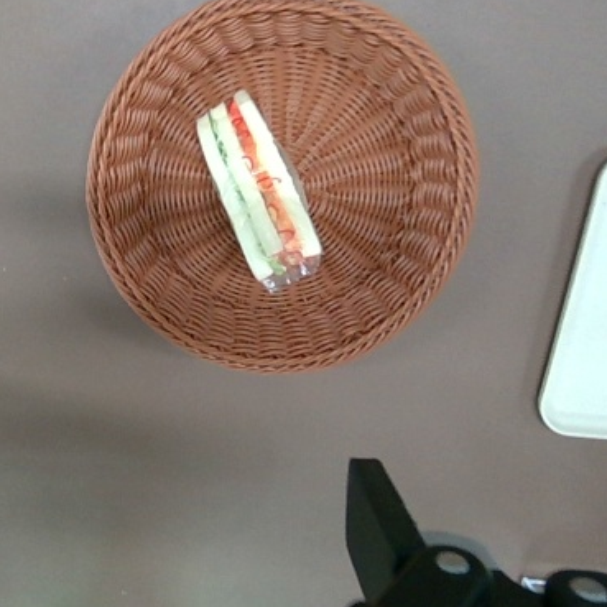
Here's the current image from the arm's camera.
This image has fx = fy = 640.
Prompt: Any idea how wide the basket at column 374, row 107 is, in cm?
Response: 28.8 cm

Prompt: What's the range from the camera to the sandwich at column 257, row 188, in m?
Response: 0.442 m

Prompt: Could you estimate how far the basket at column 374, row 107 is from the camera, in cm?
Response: 50.3 cm

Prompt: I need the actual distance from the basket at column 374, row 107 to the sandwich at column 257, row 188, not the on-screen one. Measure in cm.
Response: 13.4 cm

